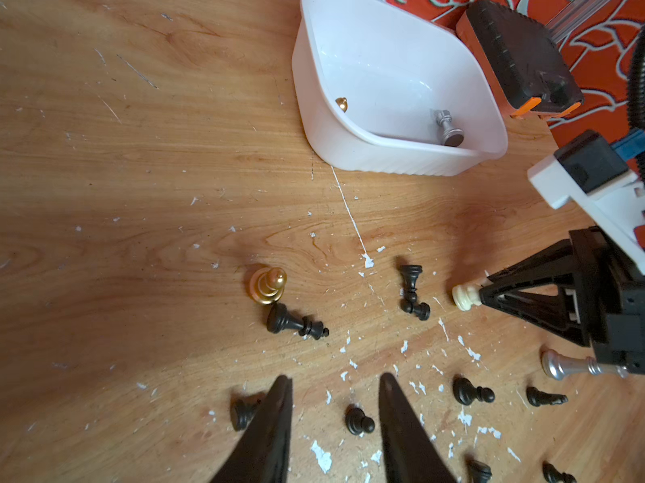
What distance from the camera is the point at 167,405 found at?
161mm

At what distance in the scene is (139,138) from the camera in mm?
197

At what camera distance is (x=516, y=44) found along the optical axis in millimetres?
441

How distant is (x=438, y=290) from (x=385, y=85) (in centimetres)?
23.9

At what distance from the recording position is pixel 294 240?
22.4 cm

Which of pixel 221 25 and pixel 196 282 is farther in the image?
pixel 221 25

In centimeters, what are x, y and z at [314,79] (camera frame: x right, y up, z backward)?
(-0.6, 11.9, -21.0)

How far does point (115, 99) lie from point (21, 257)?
0.113 metres

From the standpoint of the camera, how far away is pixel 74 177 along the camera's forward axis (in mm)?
174

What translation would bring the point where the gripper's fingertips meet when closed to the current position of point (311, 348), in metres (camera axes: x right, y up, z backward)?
(-0.012, -0.027, -0.108)

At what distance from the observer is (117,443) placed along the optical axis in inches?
5.86

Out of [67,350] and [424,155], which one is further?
[424,155]

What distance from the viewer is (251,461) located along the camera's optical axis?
63mm

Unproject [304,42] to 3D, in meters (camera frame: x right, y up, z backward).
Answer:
(-0.014, 0.154, -0.221)

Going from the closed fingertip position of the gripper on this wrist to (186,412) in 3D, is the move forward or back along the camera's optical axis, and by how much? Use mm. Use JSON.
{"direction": "forward", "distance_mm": 68}

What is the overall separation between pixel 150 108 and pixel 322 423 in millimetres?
249

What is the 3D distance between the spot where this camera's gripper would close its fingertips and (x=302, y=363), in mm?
110

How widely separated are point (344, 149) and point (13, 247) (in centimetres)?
21.2

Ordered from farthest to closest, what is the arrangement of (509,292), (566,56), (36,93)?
(566,56) → (509,292) → (36,93)

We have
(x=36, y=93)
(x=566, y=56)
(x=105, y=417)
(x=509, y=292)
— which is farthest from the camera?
(x=566, y=56)

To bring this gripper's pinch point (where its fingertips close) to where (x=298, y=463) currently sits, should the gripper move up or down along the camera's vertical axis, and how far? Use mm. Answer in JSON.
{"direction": "down", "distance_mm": 87}

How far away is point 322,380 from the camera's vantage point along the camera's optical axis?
0.660 ft

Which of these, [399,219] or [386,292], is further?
[399,219]

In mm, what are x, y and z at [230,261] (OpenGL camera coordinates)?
(-65, -13, -199)

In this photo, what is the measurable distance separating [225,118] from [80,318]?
164 mm

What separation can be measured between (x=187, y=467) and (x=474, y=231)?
0.342m

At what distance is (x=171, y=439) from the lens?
0.158 m
